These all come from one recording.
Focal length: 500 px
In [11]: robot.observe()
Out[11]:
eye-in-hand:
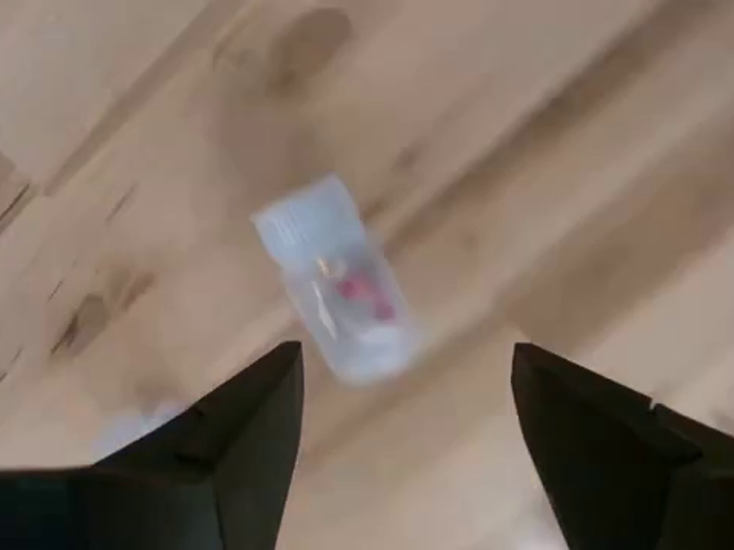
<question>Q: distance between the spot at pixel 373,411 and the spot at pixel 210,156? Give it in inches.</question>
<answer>about 4 inches</answer>
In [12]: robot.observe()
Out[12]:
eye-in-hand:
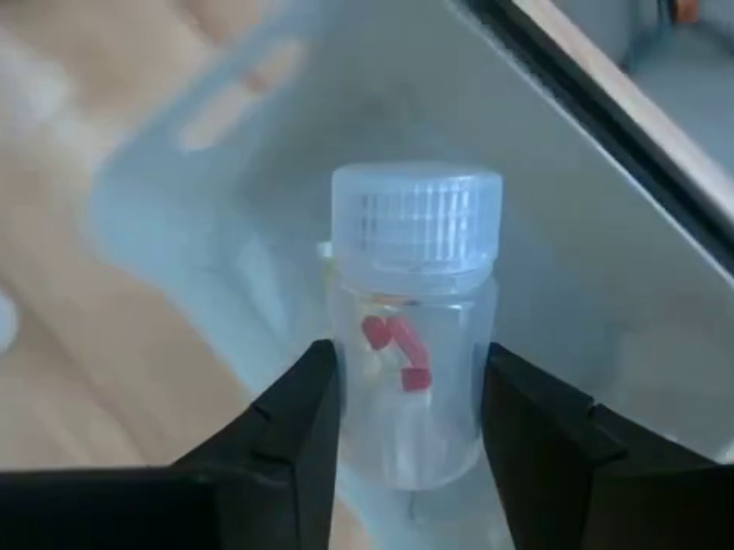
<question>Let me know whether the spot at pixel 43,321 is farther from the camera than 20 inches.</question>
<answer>no</answer>
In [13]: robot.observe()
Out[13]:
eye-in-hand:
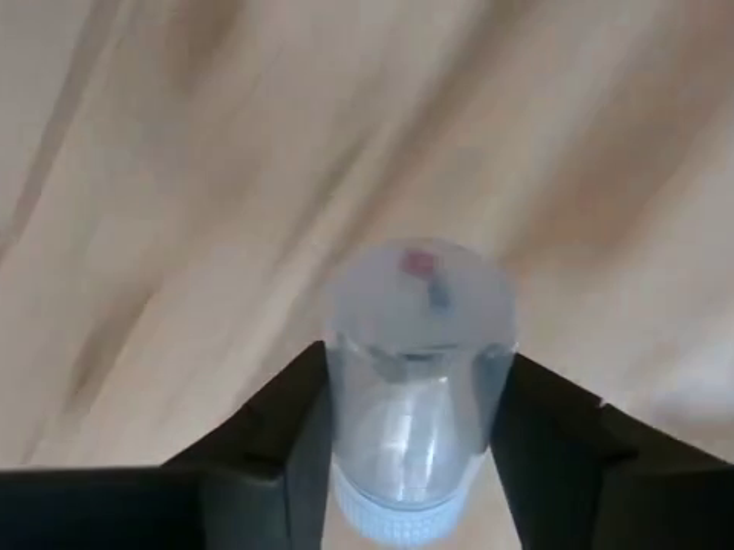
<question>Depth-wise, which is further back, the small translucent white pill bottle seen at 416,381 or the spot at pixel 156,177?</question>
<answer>the spot at pixel 156,177</answer>
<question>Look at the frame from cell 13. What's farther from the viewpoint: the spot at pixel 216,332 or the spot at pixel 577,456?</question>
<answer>the spot at pixel 216,332</answer>
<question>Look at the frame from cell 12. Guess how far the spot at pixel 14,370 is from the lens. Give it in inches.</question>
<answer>about 9 inches</answer>
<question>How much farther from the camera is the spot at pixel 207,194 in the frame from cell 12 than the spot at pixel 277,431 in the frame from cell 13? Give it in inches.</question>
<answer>6 inches</answer>
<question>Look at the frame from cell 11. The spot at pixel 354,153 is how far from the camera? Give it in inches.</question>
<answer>about 7 inches</answer>
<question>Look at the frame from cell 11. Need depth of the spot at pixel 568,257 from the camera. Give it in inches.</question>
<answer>about 7 inches</answer>
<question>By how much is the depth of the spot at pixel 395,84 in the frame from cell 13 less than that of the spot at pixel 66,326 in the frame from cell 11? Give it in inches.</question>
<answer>1 inch</answer>
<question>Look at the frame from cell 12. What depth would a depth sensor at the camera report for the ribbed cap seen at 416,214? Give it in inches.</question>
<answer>about 3 inches</answer>
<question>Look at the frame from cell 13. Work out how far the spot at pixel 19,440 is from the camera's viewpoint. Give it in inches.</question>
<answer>about 7 inches</answer>
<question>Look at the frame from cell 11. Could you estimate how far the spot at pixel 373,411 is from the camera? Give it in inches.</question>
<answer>about 7 inches</answer>
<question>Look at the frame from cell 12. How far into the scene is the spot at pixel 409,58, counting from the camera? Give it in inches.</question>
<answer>about 8 inches</answer>
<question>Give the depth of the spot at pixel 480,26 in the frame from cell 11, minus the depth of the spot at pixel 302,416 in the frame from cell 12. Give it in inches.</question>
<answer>4 inches</answer>
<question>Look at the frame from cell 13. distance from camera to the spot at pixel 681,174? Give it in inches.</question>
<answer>about 6 inches</answer>
